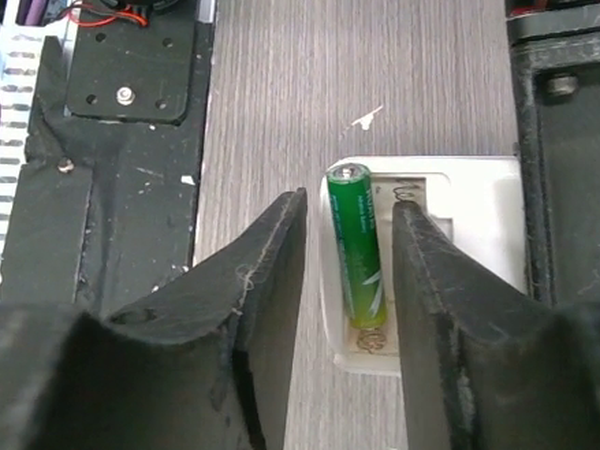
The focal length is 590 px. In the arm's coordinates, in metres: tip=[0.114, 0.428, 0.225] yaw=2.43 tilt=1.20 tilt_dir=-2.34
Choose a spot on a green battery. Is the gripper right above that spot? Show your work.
Green battery: at (356, 249)
Going straight down, the gripper lands at: (346, 208)
Error right in the picture ≈ 0.002 m
Error up in the picture ≈ -0.011 m
Picture right, in the arm's axes = (cos(yaw), sin(yaw)) = (cos(2.43), sin(2.43)) = (-0.757, 0.653)
Picture up, in the arm's axes = (-sin(yaw), cos(yaw)) = (-0.653, -0.757)
Move = error right × picture right + error up × picture up = 0.002 × (-0.757, 0.653) + (-0.011) × (-0.653, -0.757) = (0.006, 0.010) m
Goal = tip + move = (0.114, 0.428) + (0.006, 0.010) = (0.120, 0.438) m
Distance to move = √(0.006² + 0.010²) = 0.012 m
Lined up (within 0.02 m)? 0.012 < 0.02, so yes
